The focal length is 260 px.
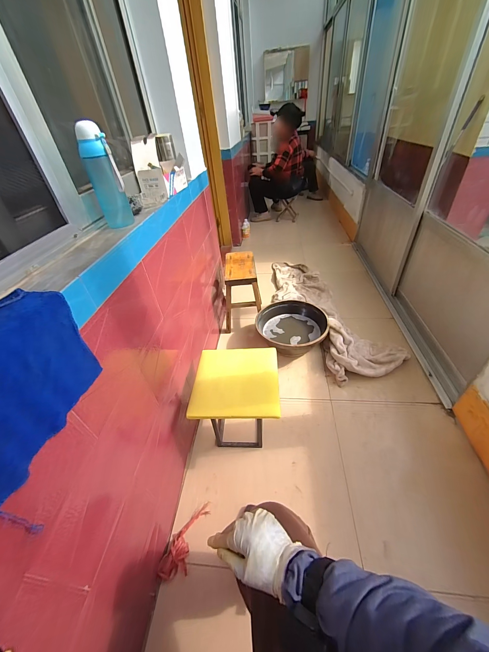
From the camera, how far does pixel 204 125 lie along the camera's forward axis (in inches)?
74.62

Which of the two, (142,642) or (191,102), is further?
(191,102)

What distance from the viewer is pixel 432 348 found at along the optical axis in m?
1.263

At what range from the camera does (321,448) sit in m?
0.996

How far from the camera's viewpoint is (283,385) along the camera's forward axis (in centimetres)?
122.9

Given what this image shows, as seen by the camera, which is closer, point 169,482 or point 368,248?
point 169,482

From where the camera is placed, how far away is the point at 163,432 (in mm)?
810

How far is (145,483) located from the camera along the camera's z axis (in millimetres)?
696

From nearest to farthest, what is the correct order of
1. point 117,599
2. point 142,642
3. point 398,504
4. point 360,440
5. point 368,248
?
point 117,599 → point 142,642 → point 398,504 → point 360,440 → point 368,248

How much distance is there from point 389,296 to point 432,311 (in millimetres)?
398

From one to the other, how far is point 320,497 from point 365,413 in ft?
1.343

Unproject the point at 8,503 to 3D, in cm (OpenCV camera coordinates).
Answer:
(-31.4, 23.6, 34.0)

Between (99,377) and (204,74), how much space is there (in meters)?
2.122

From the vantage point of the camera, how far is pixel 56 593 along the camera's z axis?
41.1 centimetres

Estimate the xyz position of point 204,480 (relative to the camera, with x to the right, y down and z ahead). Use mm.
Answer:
(-145, 567, 939)

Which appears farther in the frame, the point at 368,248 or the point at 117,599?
the point at 368,248

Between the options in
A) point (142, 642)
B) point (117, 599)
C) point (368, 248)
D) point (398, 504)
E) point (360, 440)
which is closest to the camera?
point (117, 599)

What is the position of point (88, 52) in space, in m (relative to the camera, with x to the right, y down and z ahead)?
(-0.437, -0.767, 0.718)

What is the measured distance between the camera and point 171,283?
87.7 cm

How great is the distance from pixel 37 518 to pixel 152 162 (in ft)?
3.389

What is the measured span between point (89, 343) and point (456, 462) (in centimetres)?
122.7

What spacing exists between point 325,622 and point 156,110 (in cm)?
140.5

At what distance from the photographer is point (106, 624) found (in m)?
0.528
